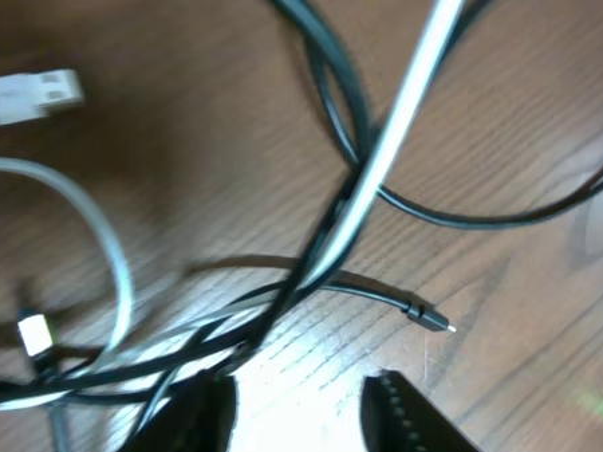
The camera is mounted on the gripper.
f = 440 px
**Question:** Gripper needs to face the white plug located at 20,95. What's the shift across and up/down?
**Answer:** Just 8.9cm to the left and 5.3cm up.

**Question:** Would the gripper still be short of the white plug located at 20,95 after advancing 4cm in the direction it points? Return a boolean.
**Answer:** True

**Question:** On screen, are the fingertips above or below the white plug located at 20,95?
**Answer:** The fingertips appear below the white plug located at 20,95 in the image.

